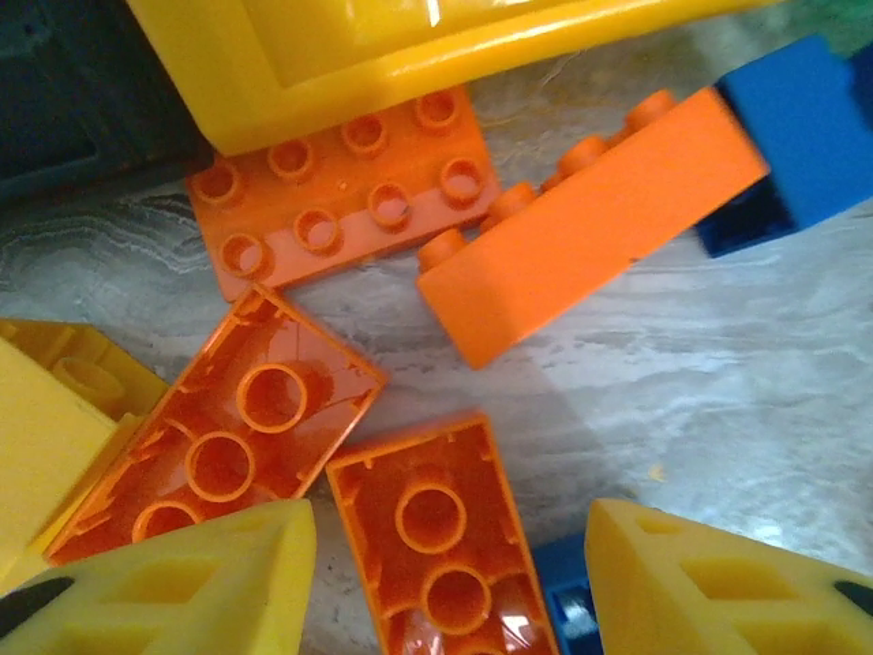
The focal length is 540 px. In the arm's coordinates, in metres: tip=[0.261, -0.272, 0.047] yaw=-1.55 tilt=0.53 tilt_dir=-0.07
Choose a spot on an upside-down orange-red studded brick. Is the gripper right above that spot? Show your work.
Upside-down orange-red studded brick: pixel (437, 539)
Where the gripper would land: (448, 516)
Error right in the image ≈ -0.002 m
Error up in the image ≈ -0.005 m
Image right, in the arm's axes = (cos(yaw), sin(yaw)) = (cos(-1.55), sin(-1.55)) = (0.021, -1.000)
Image up, in the arm's axes = (-sin(yaw), cos(yaw)) = (1.000, 0.021)
Move = error right × image right + error up × image up = -0.002 × (0.021, -1.000) + (-0.005) × (1.000, 0.021) = (-0.005, 0.002) m
Target = tip + move = (0.261, -0.272) + (-0.005, 0.002) = (0.256, -0.270) m
Length of the move = √((-0.005)² + 0.002²) = 0.005 m
Lined up (within 0.02 m)? 0.005 < 0.02, so yes
